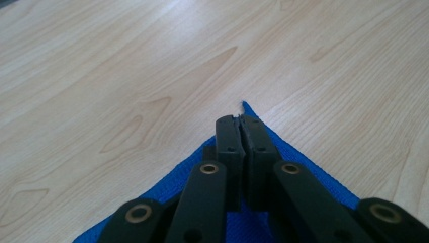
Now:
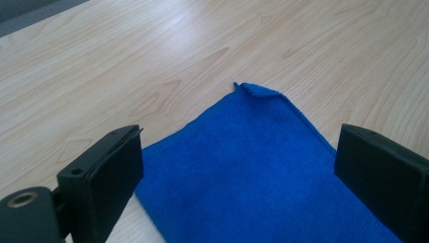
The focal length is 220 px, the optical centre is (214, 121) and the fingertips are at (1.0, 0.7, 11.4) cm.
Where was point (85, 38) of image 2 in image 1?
[48, 37]
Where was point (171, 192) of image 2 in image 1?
out of view
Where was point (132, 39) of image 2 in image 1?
[108, 38]
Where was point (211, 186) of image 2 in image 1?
out of view
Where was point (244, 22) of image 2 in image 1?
[258, 9]
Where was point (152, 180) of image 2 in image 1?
out of view
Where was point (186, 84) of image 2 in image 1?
[179, 103]
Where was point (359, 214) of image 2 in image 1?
out of view
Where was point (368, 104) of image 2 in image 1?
out of view
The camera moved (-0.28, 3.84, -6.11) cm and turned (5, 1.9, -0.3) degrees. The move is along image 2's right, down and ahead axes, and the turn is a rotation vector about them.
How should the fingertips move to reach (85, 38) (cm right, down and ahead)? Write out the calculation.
In image 1: (48, 37)
Lens distortion: small
With the camera's turn undone = (48, 37) rotated by (-5, -1.9, 0.3) degrees = (42, 56)
Disparity in x = 42 - 85 = -43 px
Pixels from centre = 42 - 214 = -172 px
Depth = (focal length * move right - pixels from centre * move ahead) / disparity = (220 * (-0.28) - (-172) * (-6.11)) / (-43) = (-61.6 - 1050.92) / (-43) = -1112.52 / (-43) = 25.9 cm
Right of the camera ~ -15.4 cm
Down from the camera ~ -9.8 cm
From the fingertips = (right, down, depth) - fingertips = (-15.4, -9.8, 25.9) - (1.0, 0.7, 11.4) = (-16.4, -10.5, 14.5) cm
Between the fingers? no
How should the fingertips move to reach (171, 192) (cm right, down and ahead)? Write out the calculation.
In image 1: out of view, so can't triangulate
Depth by eye ~ 17.1 cm
Right of the camera = (x - centre x) * depth / focal length = (171 - 214) * 17.1 / 220 = -3.3 cm
Down from the camera = (y - centre y) * depth / focal length = (192 - 121) * 17.1 / 220 = 5.5 cm
From the fingertips = (right, down, depth) - fingertips = (-3.3, 5.5, 17.1) - (1.0, 0.7, 11.4) = (-4.3, 4.8, 5.7) cm
Between the fingers? no
